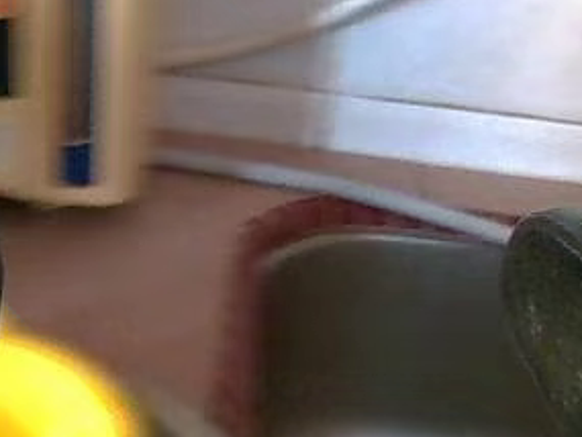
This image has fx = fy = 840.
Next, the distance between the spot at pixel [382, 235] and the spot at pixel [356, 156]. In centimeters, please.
8 cm
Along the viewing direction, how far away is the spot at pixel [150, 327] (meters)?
0.32 m
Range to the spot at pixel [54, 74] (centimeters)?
32 cm
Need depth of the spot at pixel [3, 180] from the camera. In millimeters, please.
339 mm
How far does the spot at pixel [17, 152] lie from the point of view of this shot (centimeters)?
33 cm
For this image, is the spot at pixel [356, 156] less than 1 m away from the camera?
Yes
